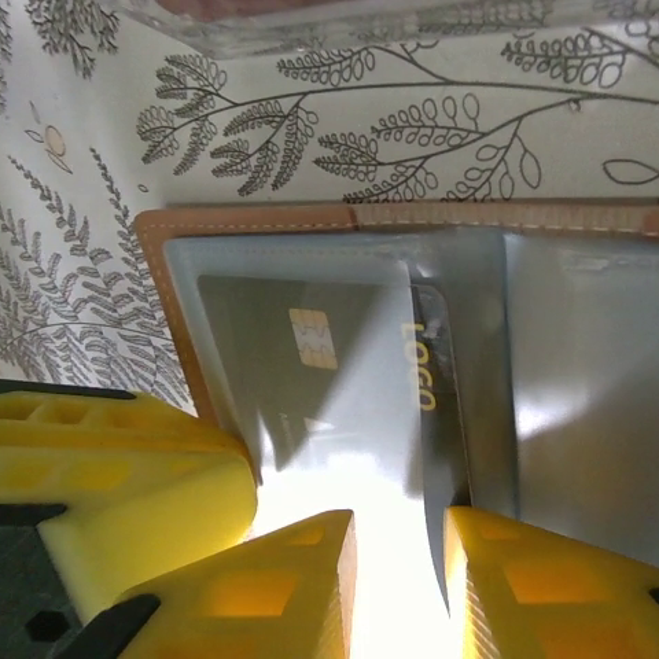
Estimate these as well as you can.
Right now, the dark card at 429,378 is 2.8 centimeters from the gripper tips.
